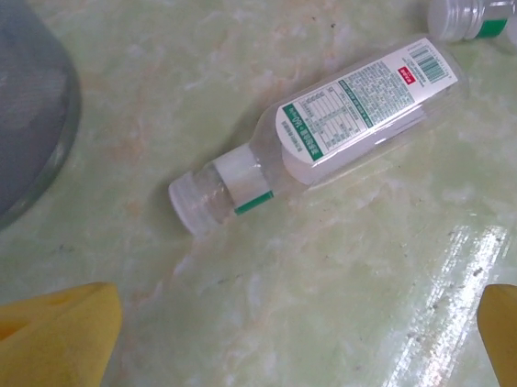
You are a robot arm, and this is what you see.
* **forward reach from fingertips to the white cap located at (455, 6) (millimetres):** 226
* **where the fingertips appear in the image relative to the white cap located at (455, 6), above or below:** below
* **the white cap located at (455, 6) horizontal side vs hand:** right
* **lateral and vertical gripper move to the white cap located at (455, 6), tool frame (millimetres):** 116 to the right, 46 up
